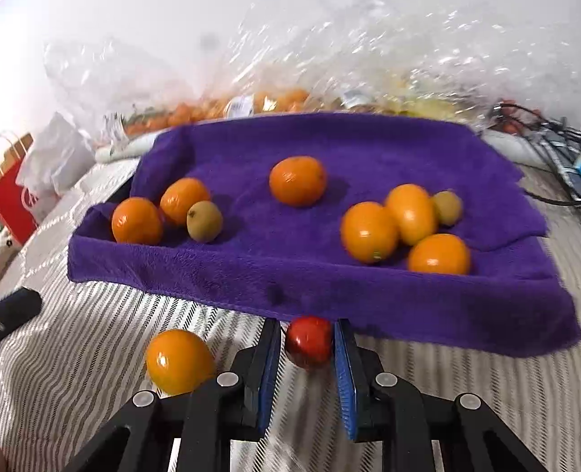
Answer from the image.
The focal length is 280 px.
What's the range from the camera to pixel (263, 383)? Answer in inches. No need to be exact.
3 in
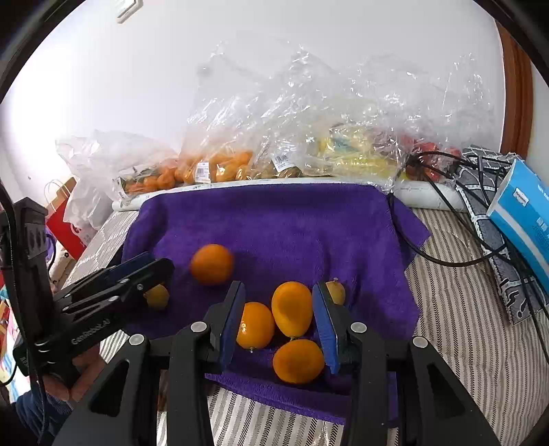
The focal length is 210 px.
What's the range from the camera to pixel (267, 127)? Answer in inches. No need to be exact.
12 in
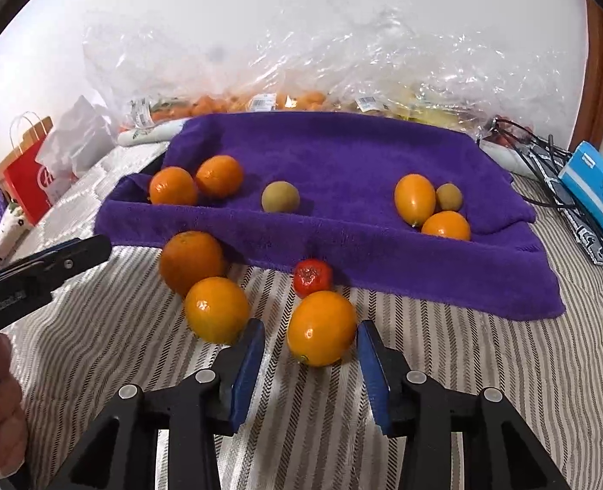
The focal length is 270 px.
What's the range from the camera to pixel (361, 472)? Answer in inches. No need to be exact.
3 in
